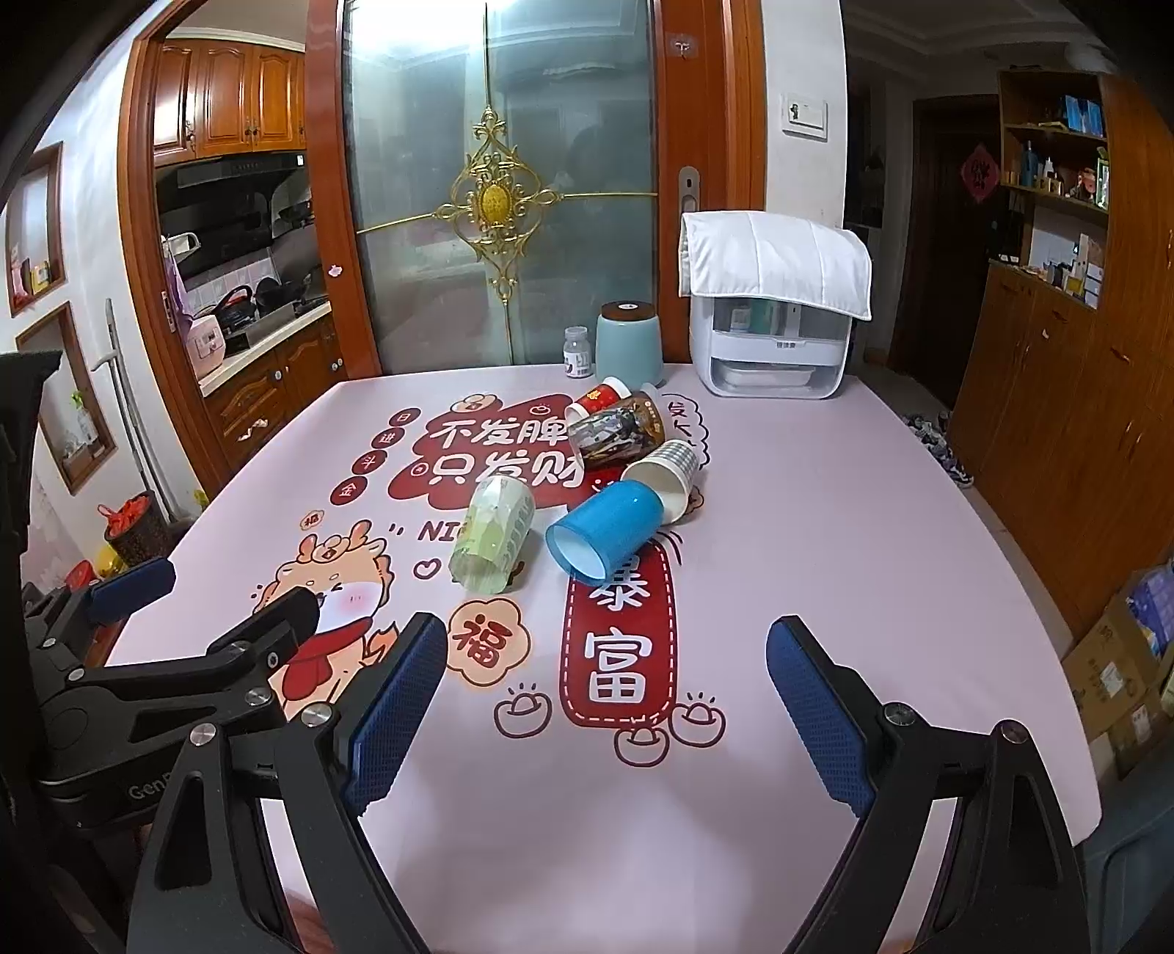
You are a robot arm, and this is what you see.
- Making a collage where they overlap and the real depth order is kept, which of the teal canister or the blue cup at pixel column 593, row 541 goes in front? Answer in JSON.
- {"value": "the blue cup"}
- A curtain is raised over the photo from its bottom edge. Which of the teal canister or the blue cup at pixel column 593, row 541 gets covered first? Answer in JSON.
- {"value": "the blue cup"}
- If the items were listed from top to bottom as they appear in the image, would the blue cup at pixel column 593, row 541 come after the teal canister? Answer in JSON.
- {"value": "yes"}
